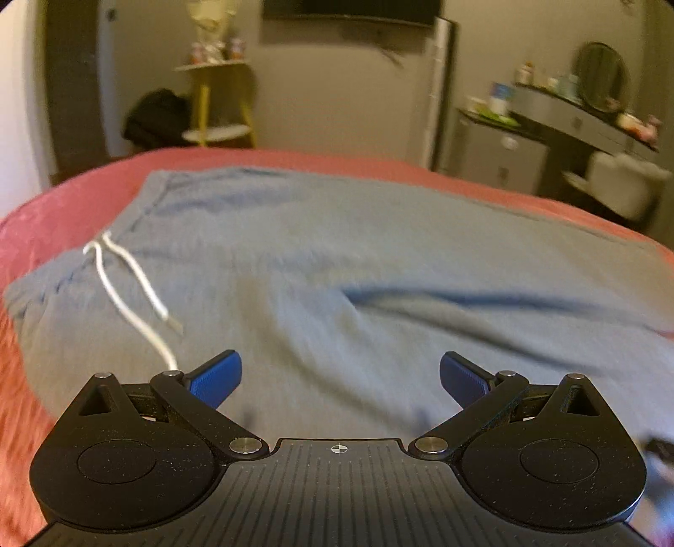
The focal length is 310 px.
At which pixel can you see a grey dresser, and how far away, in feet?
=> [568, 122], 3.8 feet
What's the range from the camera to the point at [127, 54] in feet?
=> 4.7
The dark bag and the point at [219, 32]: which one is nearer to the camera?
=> point at [219, 32]
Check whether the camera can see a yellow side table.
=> yes
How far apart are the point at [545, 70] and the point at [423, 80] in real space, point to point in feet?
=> 2.6
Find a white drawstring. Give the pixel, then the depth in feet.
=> [114, 294], 0.8 feet
